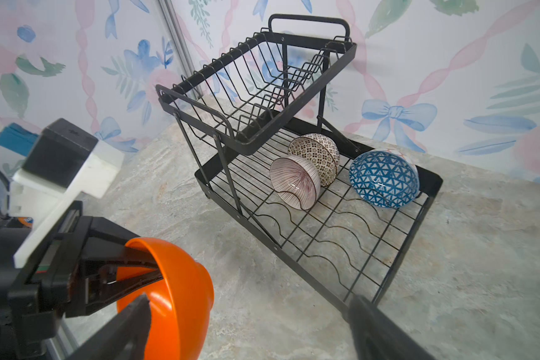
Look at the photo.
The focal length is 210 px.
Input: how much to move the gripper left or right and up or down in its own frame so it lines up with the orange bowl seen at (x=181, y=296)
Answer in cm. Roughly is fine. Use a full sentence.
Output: The sideways and vertical offset from the gripper's axis to the orange bowl seen at (x=181, y=296) is 5 centimetres left and 4 centimetres down.
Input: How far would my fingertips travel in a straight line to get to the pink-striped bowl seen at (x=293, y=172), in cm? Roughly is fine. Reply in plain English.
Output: Straight-line range from the fingertips to the pink-striped bowl seen at (x=293, y=172): 39 centimetres.
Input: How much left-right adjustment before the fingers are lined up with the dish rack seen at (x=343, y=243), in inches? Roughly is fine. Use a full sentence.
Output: Lining my fingers up with the dish rack seen at (x=343, y=243) takes a sideways move of 7 inches right.
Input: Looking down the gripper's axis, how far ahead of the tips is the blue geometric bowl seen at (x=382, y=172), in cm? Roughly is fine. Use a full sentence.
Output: The gripper's remaining advance to be level with the blue geometric bowl seen at (x=382, y=172) is 33 centimetres.
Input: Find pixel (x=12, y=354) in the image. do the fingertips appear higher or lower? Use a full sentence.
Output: The fingertips are higher in the image.
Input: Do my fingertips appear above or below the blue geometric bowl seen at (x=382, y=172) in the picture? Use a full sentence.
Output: In the picture, the fingertips are below the blue geometric bowl seen at (x=382, y=172).
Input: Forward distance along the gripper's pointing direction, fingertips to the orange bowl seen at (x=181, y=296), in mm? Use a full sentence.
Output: The approach depth from the fingertips to the orange bowl seen at (x=181, y=296) is about 37 millimetres.
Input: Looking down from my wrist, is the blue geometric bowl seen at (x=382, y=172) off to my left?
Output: No
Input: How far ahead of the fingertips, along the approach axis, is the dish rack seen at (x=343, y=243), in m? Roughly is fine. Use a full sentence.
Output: The remaining forward travel before the fingers are even with the dish rack seen at (x=343, y=243) is 0.24 metres.
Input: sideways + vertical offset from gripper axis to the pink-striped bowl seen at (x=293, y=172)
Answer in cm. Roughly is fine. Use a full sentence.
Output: Aligning the claw with the pink-striped bowl seen at (x=293, y=172) in the gripper's frame takes 10 centimetres right and 9 centimetres down.
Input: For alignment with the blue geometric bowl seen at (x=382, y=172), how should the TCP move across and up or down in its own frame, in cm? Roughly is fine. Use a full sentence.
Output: In the tool frame, pointing the fingers straight at the blue geometric bowl seen at (x=382, y=172) calls for a shift of 28 centimetres right and 8 centimetres down.
